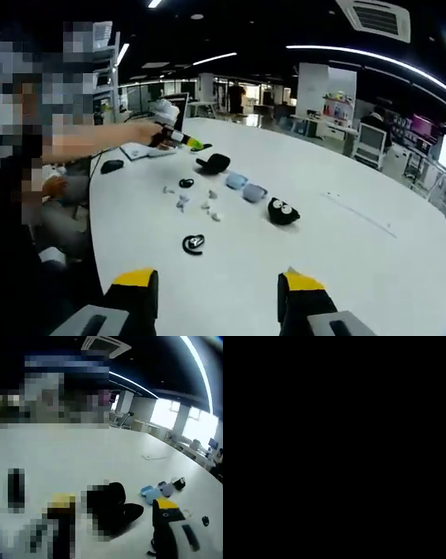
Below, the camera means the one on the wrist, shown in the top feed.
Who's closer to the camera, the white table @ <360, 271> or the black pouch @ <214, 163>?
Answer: The white table
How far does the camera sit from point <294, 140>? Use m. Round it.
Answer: 1.05 m
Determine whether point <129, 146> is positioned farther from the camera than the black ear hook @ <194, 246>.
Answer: Yes
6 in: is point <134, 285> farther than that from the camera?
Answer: No
